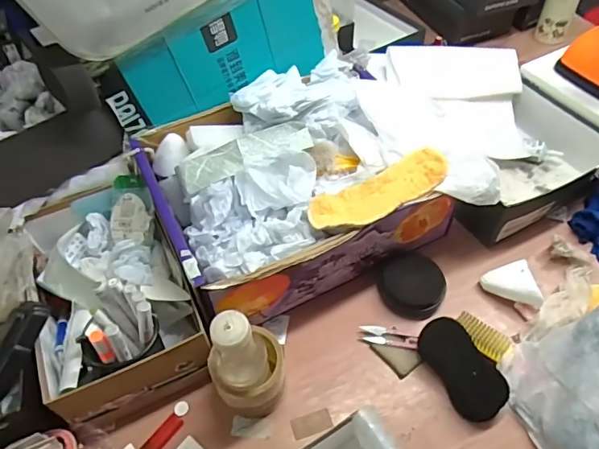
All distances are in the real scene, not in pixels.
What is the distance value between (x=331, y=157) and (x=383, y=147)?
0.074m

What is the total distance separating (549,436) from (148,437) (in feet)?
1.567

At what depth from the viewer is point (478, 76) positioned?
2.874 ft

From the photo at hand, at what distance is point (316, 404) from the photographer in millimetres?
622

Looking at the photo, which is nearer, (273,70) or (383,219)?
(383,219)

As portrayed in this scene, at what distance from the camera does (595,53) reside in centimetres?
79.1

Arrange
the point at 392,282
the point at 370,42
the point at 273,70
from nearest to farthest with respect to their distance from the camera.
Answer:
the point at 392,282, the point at 273,70, the point at 370,42

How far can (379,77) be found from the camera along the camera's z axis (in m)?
0.864

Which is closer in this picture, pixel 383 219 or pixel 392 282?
pixel 383 219

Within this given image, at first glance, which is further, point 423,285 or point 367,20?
point 367,20

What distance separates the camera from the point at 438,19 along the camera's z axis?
1.129m

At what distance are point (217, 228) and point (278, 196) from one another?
0.093 metres

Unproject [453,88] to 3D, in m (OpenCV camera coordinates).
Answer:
(0.276, -0.245, 0.868)

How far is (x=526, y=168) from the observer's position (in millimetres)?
848

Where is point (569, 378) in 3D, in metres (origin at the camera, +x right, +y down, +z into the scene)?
(0.319, 0.182, 0.571)

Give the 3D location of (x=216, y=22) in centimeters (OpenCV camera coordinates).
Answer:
(-11.5, -28.2, 67.6)

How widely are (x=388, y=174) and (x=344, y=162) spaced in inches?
3.07

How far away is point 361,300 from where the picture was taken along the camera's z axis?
27.53 inches

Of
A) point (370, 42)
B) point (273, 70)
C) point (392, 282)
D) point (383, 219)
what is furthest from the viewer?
point (370, 42)

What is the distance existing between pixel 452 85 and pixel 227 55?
1.341 ft

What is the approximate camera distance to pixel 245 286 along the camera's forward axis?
58.6 cm

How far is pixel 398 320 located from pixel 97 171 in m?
0.487

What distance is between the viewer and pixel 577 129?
0.813 metres
